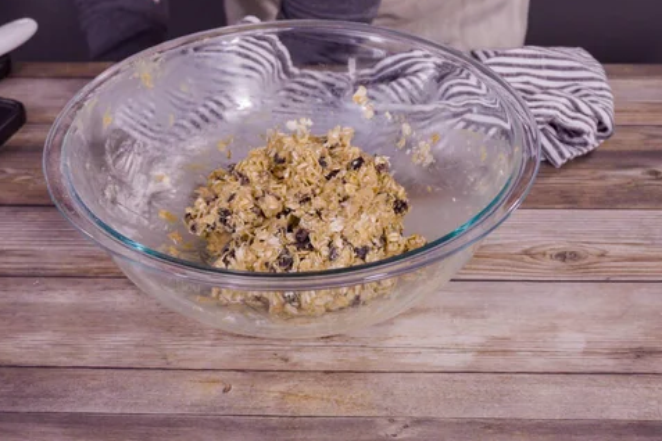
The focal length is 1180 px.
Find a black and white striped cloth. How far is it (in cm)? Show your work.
Position in the image: (392, 89)
Edges: (129, 101), (612, 97)
Size in pixels = √((612 − 129)² + (101 − 97)²) = 483 px
True size ≈ 32.5 cm
Distance from the camera = focal length × true size ÷ size in pixels = 1180 × 32.5 ÷ 483 = 79.4 cm
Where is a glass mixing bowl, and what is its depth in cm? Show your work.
Position in the image: (231, 117)
Edges: (47, 171), (535, 150)
Size in pixels = √((535 − 47)² + (171 − 150)²) = 488 px
True size ≈ 31.2 cm
Distance from the camera = focal length × true size ÷ size in pixels = 1180 × 31.2 ÷ 488 = 75.4 cm
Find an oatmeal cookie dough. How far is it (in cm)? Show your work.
Position in the image: (301, 214)
Edges: (188, 222), (407, 208)
Size in pixels = √((407 − 188)² + (222 − 208)²) = 219 px
True size ≈ 13.0 cm
Distance from the camera = focal length × true size ÷ size in pixels = 1180 × 13.0 ÷ 219 = 70.0 cm
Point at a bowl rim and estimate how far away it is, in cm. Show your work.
Position in the image: (297, 278)
Edges: (47, 182), (535, 174)
Size in pixels = √((535 − 47)² + (182 − 174)²) = 488 px
True size ≈ 25.8 cm
Distance from the camera = focal length × true size ÷ size in pixels = 1180 × 25.8 ÷ 488 = 62.4 cm
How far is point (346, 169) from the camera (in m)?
0.718
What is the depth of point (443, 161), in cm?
76.2
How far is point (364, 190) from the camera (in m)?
0.706
